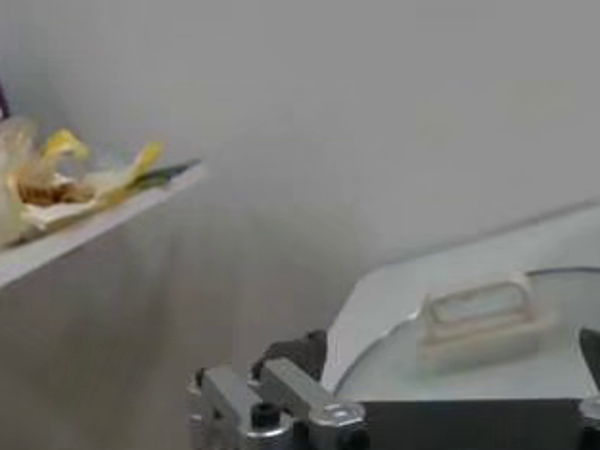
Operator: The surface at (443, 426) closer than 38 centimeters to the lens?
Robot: yes
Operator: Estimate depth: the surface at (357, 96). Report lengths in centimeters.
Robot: 78.7 centimeters
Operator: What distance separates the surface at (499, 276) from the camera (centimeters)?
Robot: 49.3 centimeters
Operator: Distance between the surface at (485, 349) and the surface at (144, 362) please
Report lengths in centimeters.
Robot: 67.7 centimeters
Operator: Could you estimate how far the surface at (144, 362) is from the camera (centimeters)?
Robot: 105.7 centimeters
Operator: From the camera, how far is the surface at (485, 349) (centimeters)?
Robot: 51.6 centimeters
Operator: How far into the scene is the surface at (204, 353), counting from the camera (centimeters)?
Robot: 101.0 centimeters
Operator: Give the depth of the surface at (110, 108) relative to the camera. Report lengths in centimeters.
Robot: 92.5 centimeters
